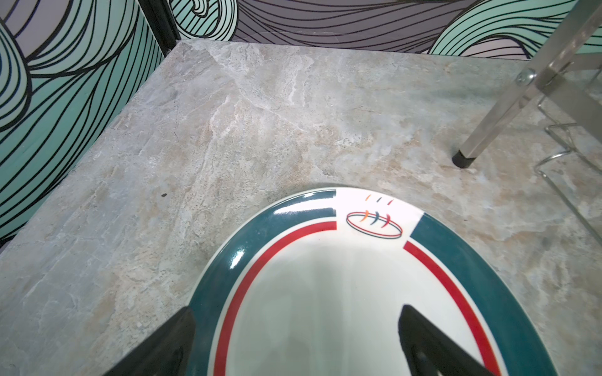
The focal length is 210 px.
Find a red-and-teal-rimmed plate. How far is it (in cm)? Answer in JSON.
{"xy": [306, 286], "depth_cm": 14.5}
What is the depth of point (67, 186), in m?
0.20
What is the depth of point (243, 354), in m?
0.12
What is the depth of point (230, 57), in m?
0.32
